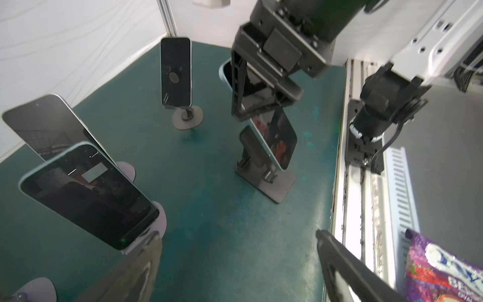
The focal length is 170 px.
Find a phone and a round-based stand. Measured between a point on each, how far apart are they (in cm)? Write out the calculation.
Phone: pixel (78, 184), depth ≈ 19.1 cm
Round-based stand: pixel (187, 121), depth ≈ 44.0 cm
Offset across the image ≈ 11.1 cm
Depth offset = 44.0 - 19.1 = 24.9 cm
Straight-line distance = √(offset across the image² + depth offset²) = √(11.1² + 24.9²) = 27.3 cm
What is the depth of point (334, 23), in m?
0.12
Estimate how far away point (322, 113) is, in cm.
44.0
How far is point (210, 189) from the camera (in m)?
0.34
